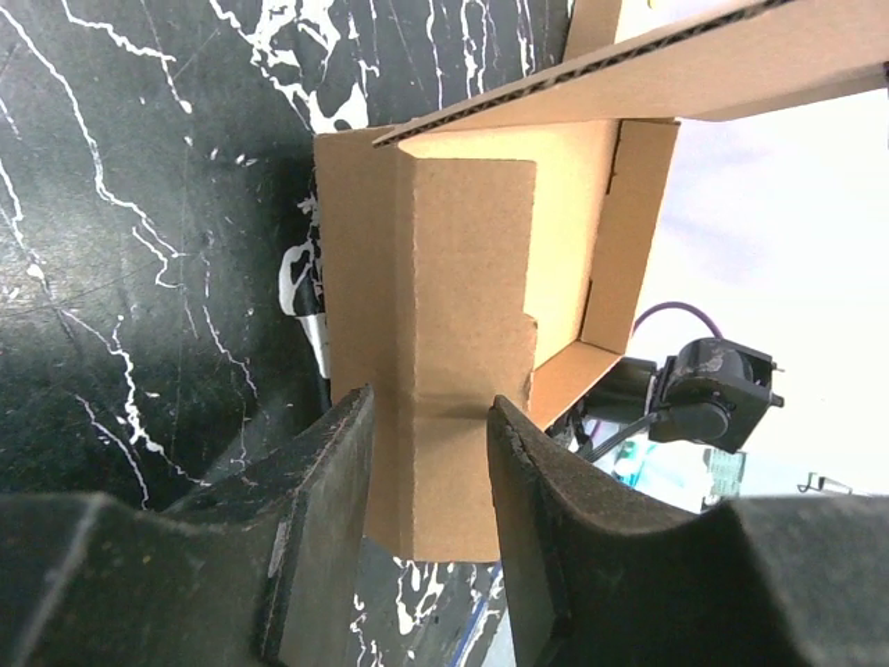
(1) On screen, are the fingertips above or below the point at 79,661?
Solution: Above
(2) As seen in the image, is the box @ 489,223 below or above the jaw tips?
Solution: Above
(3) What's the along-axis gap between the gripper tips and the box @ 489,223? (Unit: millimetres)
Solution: 21 mm
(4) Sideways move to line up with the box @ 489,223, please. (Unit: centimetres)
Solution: Right: 1.5 cm
